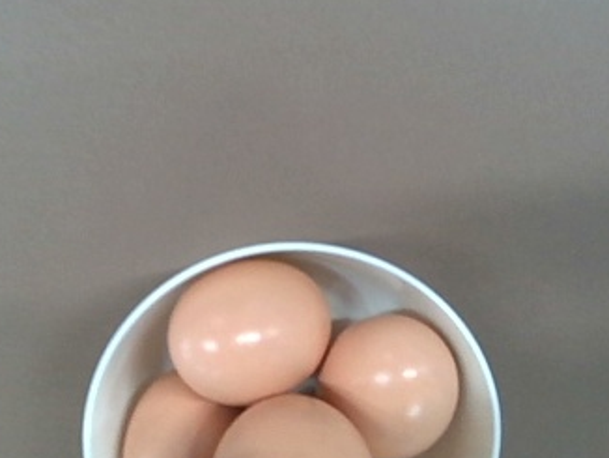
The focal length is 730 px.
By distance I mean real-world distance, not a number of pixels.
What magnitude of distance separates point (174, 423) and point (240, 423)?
0.086 feet

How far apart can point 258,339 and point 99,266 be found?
0.072m

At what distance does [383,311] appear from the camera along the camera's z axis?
0.770ft

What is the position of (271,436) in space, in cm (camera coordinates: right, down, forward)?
(-0.8, 5.2, 18.1)

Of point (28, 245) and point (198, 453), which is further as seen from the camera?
point (28, 245)

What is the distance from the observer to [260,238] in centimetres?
24.0

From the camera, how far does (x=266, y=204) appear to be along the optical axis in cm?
23.9

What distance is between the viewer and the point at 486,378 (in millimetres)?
212

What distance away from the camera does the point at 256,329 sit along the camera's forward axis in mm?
196

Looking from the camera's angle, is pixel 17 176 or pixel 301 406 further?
pixel 17 176

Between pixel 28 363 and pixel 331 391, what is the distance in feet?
0.351

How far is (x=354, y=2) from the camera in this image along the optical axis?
231 millimetres

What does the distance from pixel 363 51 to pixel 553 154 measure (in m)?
0.072

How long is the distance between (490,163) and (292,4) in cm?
8.2

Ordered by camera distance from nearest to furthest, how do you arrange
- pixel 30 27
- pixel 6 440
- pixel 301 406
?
pixel 301 406 → pixel 30 27 → pixel 6 440

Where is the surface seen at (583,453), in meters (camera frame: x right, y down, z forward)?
(0.099, 0.080, 0.264)

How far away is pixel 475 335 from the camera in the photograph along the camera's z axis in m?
0.253

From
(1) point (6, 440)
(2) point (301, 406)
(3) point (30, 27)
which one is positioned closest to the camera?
(2) point (301, 406)

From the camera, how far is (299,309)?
0.203 metres

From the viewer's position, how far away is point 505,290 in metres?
0.251

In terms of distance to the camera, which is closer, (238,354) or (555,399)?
(238,354)

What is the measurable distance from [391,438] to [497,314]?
69mm

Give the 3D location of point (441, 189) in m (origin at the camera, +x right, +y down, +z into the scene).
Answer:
(0.045, -0.013, 0.243)
